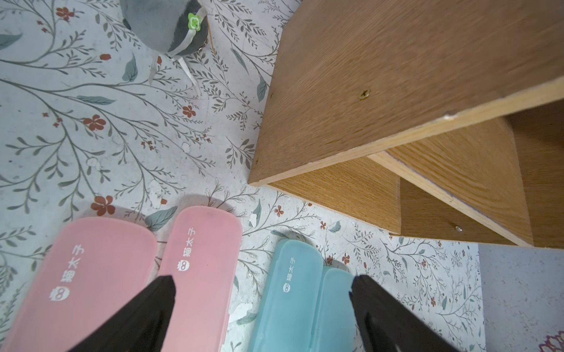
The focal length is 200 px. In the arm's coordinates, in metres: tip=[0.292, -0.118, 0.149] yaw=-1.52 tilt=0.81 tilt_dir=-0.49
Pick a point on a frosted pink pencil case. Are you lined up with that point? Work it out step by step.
Frosted pink pencil case: pixel (200, 255)
Going straight down, the gripper lands at: (210, 250)
Error right in the image ≈ -0.009 m
Error up in the image ≈ -0.005 m
Image right, in the arm's axes = (cos(yaw), sin(yaw)) = (cos(-1.52), sin(-1.52)) = (0.051, -0.999)
Image up, in the arm's axes = (-sin(yaw), cos(yaw)) = (0.999, 0.051)
Move = error right × image right + error up × image up = -0.009 × (0.051, -0.999) + (-0.005) × (0.999, 0.051) = (-0.005, 0.009) m
Goal = tip + move = (0.292, -0.118) + (-0.005, 0.009) = (0.287, -0.109) m
Length of the move = √((-0.005)² + 0.009²) = 0.010 m
Lined up (within 0.02 m)? 0.010 < 0.02, so yes
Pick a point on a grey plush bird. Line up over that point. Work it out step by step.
Grey plush bird: pixel (169, 25)
Going straight down, the gripper lands at: (210, 250)
Error right in the image ≈ -0.056 m
Error up in the image ≈ 0.196 m
Image right, in the arm's axes = (cos(yaw), sin(yaw)) = (cos(-1.52), sin(-1.52)) = (0.051, -0.999)
Image up, in the arm's axes = (-sin(yaw), cos(yaw)) = (0.999, 0.051)
Move = error right × image right + error up × image up = -0.056 × (0.051, -0.999) + 0.196 × (0.999, 0.051) = (0.193, 0.066) m
Goal = tip + move = (0.292, -0.118) + (0.193, 0.066) = (0.485, -0.052) m
Length of the move = √(0.193² + 0.066²) = 0.204 m
Lined up before the move (within 0.02 m)? 0.204 ≥ 0.02, so no
